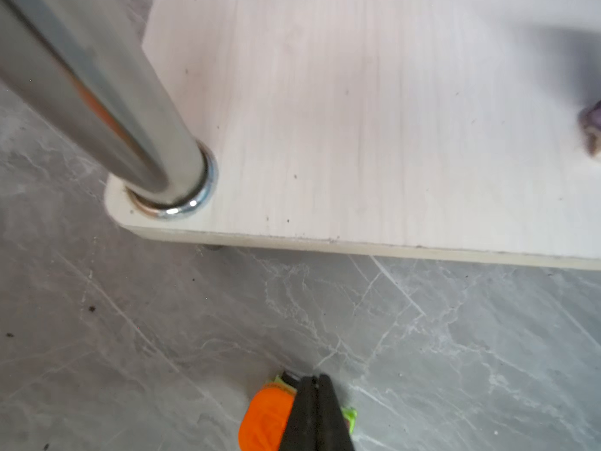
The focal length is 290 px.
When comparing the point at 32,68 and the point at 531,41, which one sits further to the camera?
the point at 531,41

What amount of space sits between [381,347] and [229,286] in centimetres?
8.8

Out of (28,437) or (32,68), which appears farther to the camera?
(28,437)

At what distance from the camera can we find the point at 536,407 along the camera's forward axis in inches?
5.88

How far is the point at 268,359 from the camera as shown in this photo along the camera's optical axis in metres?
0.151

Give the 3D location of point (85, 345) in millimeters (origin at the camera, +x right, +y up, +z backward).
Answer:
(-107, -56, -150)

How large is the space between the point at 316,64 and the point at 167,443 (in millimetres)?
175

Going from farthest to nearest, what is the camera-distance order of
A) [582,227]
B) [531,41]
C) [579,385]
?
[579,385] → [531,41] → [582,227]

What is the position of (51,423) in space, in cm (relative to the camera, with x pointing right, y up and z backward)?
(-11.6, -8.6, -14.1)

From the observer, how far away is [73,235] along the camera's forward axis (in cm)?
16.4

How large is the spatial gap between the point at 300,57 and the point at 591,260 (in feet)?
0.453

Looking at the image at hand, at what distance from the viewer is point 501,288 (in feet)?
0.543

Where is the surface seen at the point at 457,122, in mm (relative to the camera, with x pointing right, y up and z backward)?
(65, 40, -117)

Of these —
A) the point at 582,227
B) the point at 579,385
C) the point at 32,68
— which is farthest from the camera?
the point at 579,385

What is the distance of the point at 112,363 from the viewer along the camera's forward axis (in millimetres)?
149

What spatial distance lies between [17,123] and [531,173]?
271 millimetres

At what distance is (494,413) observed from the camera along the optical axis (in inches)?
5.82

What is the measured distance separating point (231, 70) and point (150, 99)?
0.200ft

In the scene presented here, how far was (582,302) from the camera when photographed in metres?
0.165

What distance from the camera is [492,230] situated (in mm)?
105

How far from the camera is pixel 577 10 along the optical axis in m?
0.137

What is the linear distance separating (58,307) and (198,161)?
121 mm

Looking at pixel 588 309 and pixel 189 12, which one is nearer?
pixel 189 12
